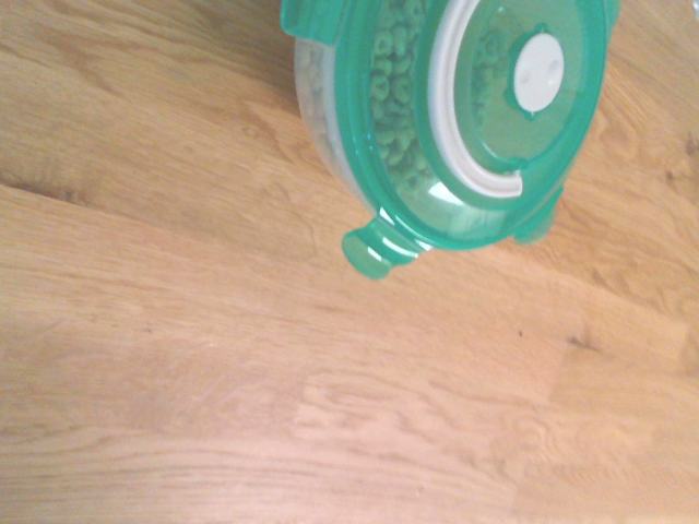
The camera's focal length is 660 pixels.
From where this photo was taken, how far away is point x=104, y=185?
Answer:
29.5 cm
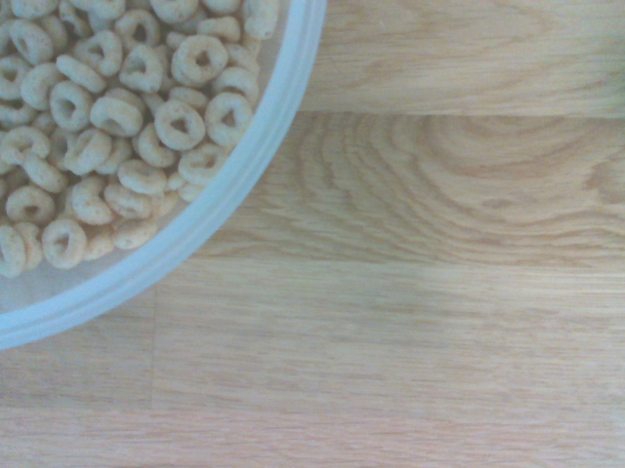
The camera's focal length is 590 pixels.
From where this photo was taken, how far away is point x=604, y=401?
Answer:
18.9 cm
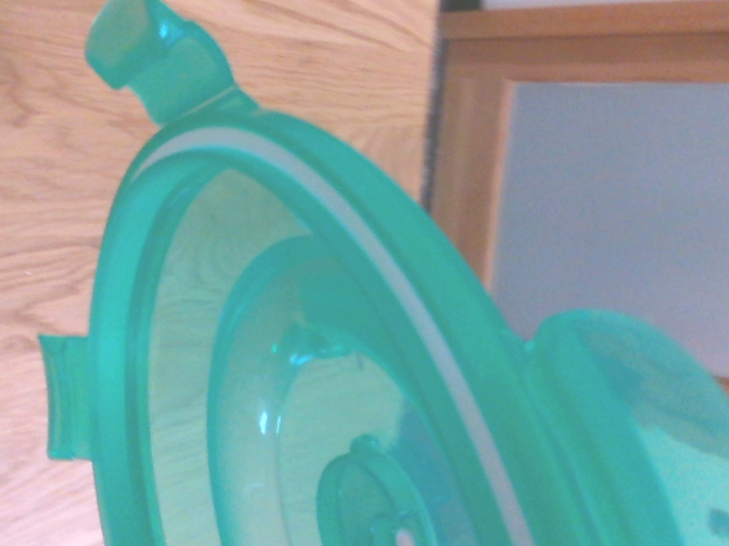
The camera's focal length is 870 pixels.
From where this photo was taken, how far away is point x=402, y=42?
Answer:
67.7 cm
